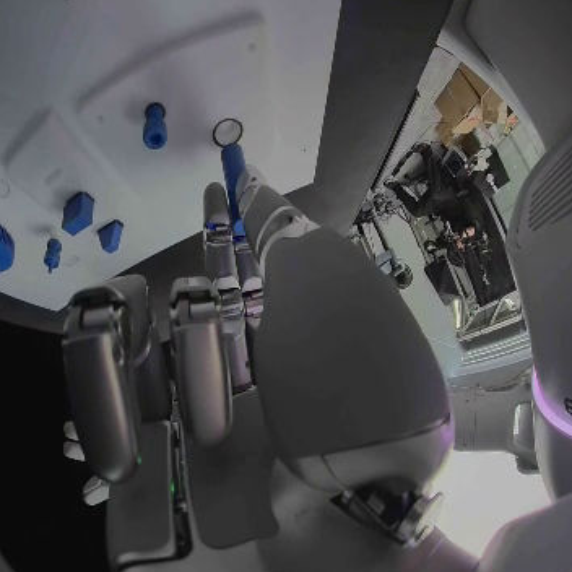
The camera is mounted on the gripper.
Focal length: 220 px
**Question:** For pixel [158, 176] and pixel [351, 200], which is farther from the camera?
1: pixel [351, 200]
2: pixel [158, 176]
**Answer:** 1

**Question:** Which is nearer to us in this shot, pixel [325, 216] or the peg @ [231, 174]?
1: the peg @ [231, 174]
2: pixel [325, 216]
**Answer:** 1

**Question:** Tell me: pixel [387, 111] or pixel [439, 86], which is nearer the camera?
1: pixel [439, 86]
2: pixel [387, 111]
**Answer:** 2

**Question:** Quick sanity check: pixel [426, 213] more than 40 inches out from the camera?
1: No
2: Yes
**Answer:** 2

**Question:** Is pixel [434, 246] at less than 39 inches from the camera?
1: Yes
2: No
**Answer:** 2

